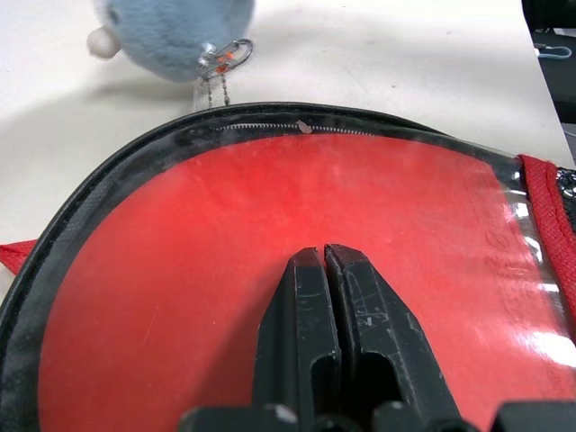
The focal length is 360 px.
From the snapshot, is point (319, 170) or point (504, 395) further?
point (319, 170)

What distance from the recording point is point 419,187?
12.9cm

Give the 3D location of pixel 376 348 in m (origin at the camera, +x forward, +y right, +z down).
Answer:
(0.060, 0.015, 0.022)

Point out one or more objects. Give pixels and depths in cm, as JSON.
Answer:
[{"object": "zip slider", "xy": [305, 129], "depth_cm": 14.5}]

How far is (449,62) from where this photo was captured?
0.795 ft

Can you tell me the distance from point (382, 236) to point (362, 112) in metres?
0.06

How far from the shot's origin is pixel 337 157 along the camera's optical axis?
0.445ft

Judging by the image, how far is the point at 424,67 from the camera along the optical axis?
236 mm

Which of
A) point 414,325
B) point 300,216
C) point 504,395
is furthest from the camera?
point 300,216

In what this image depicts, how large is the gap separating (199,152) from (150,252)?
4.5cm

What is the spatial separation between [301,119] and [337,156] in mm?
26

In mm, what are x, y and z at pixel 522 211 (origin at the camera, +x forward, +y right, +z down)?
(125, 83, -3)

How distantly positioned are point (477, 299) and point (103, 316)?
10.7cm

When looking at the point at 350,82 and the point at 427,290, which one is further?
the point at 350,82

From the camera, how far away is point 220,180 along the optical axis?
126mm

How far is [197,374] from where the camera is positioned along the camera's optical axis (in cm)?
8.8

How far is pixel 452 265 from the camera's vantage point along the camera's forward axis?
0.11 metres

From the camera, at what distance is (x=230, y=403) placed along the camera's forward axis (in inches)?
3.34
